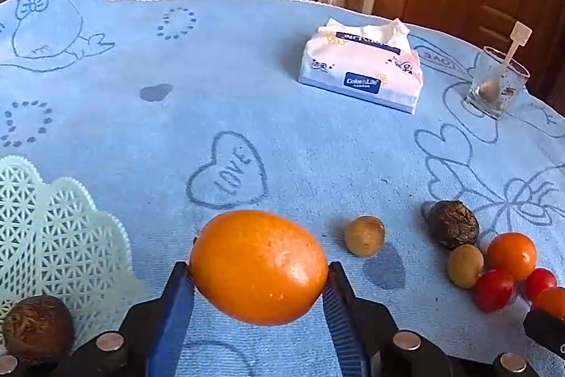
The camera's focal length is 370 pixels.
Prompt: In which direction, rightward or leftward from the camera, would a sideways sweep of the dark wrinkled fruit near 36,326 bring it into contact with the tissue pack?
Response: rightward

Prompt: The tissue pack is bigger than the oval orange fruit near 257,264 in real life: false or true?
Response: true

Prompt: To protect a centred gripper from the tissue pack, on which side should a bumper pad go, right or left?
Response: right

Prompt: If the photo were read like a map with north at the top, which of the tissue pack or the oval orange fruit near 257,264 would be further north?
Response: the tissue pack

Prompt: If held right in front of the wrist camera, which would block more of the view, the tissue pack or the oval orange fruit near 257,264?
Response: the tissue pack

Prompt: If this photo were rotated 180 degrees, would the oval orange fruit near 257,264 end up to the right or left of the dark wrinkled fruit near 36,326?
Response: left

